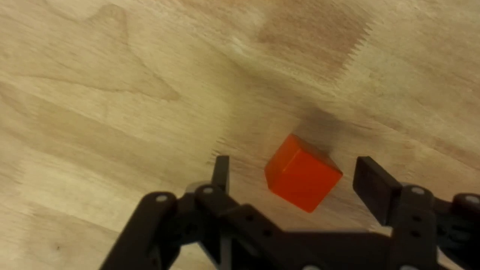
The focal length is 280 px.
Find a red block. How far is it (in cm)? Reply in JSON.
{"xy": [304, 178], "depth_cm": 15.6}
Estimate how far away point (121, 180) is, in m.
0.192
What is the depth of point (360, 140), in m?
0.184
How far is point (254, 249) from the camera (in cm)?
8.1
